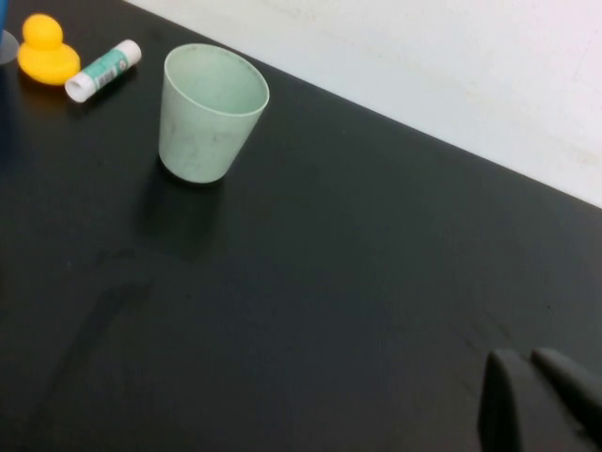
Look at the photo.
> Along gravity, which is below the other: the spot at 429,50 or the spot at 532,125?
The spot at 532,125
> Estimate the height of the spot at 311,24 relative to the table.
5.6cm
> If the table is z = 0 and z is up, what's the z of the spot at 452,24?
11.7cm
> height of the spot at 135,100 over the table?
0.0cm
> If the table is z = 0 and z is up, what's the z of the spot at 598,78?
13.1cm
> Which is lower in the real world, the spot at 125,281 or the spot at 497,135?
The spot at 125,281
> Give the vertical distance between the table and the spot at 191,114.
7.5cm
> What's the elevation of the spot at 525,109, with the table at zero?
7.1cm
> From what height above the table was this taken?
33.4cm
